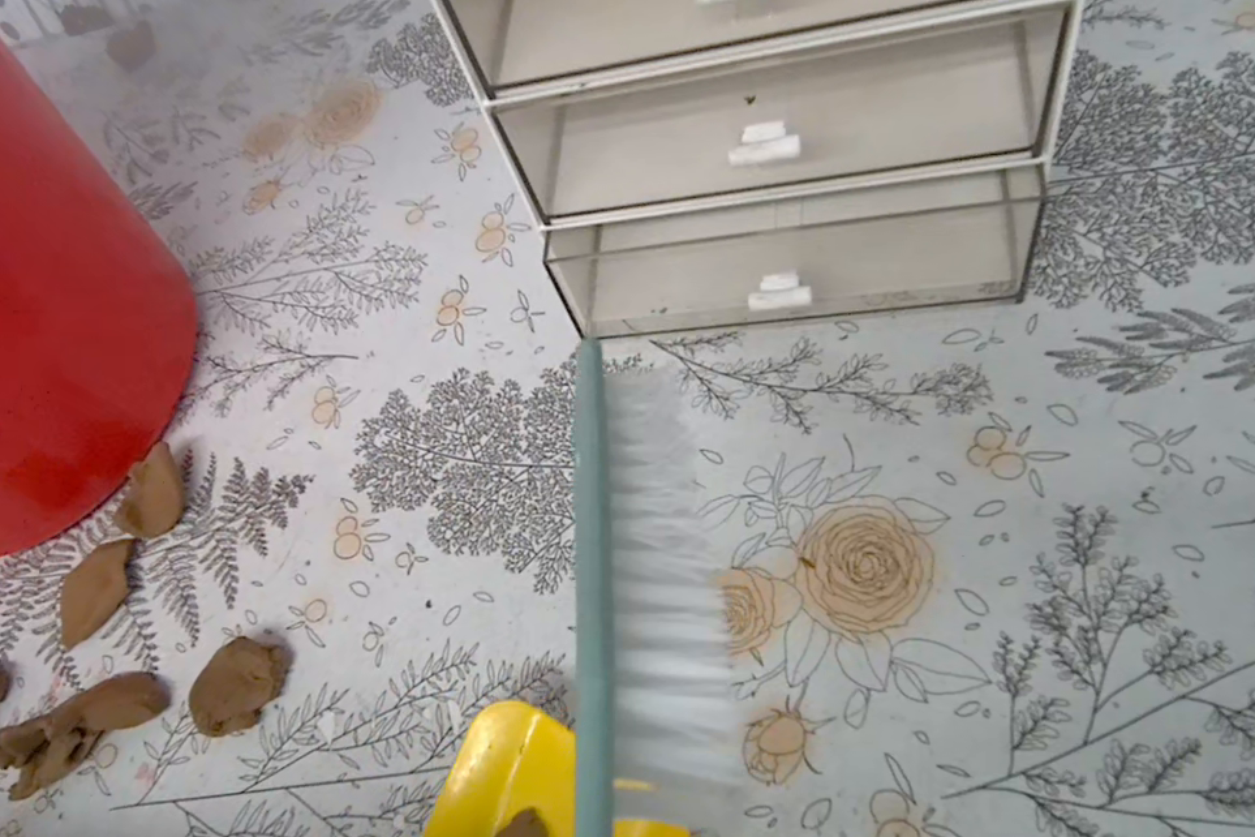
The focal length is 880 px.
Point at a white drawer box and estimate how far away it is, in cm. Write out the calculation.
Position in the image: (902, 245)
Endpoints: (561, 292), (1035, 229)
Span in pixels = √((1035 - 561)² + (292 - 229)²) = 478 px
True span ≈ 15.0 cm
Depth = focal length × true span / span in pixels = 880 × 15.0 / 478 = 27.6 cm
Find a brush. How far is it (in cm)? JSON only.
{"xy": [658, 717], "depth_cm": 11.0}
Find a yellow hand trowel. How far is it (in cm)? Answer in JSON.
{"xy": [511, 772], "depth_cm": 24.7}
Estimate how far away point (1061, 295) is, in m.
0.282
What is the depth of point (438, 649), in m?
0.293
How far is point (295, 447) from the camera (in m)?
0.349
